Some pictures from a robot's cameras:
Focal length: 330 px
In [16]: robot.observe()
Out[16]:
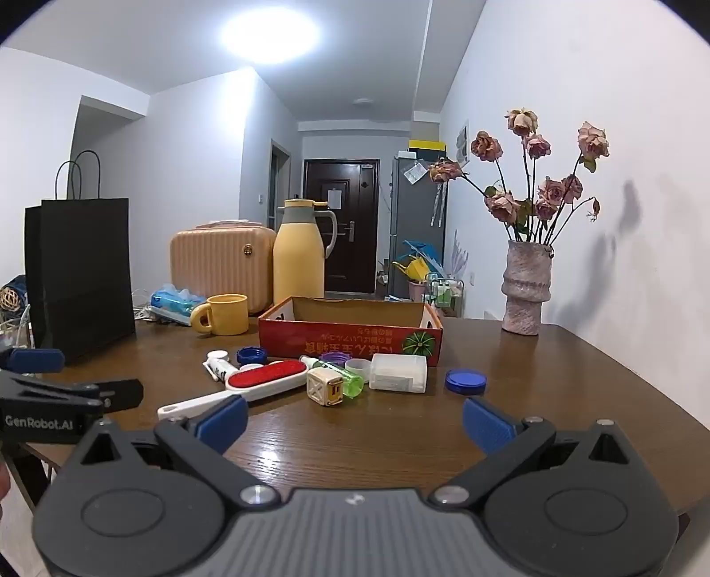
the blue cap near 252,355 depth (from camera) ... 56.8 centimetres
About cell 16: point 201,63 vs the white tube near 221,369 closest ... the white tube near 221,369
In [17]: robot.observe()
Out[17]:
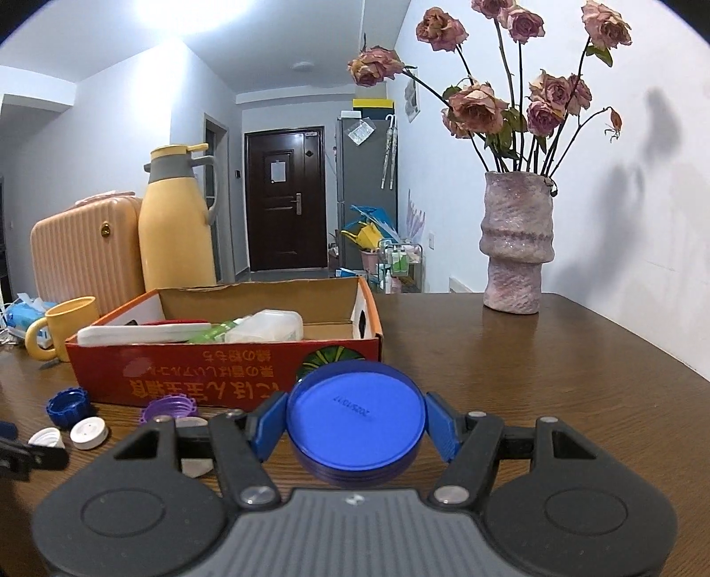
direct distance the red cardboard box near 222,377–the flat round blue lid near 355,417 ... 17.3 centimetres
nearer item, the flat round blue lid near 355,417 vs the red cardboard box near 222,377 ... the flat round blue lid
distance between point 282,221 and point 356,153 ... 207.2 centimetres
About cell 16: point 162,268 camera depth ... 306.9 centimetres
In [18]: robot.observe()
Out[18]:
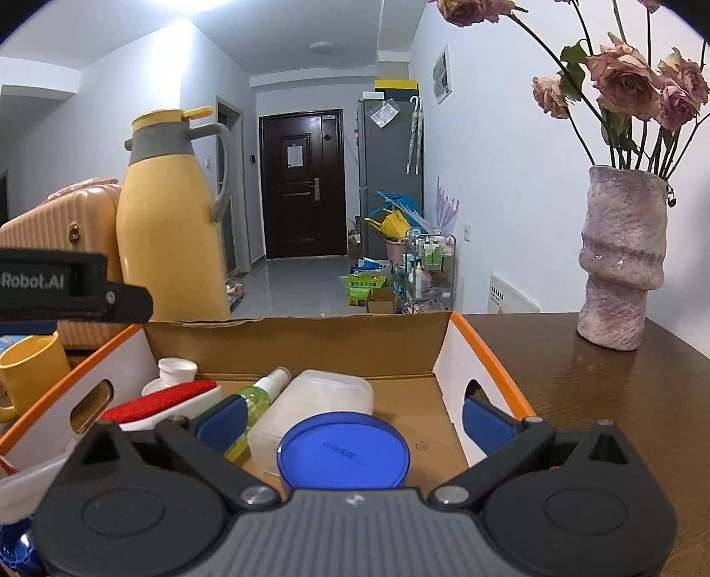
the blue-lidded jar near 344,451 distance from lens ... 15.7 centimetres
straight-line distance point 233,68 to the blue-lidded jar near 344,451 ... 438.2 centimetres
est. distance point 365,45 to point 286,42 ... 89.0 centimetres
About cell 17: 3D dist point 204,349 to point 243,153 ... 496.5 centimetres
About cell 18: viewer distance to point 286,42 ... 258.3 centimetres
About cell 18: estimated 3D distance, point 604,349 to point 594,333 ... 2.8 centimetres
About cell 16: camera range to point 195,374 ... 50.1 centimetres
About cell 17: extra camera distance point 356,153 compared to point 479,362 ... 242.0 centimetres
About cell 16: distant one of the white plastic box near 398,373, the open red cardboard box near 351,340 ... the open red cardboard box
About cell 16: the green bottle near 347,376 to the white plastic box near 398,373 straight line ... 7.4 centimetres
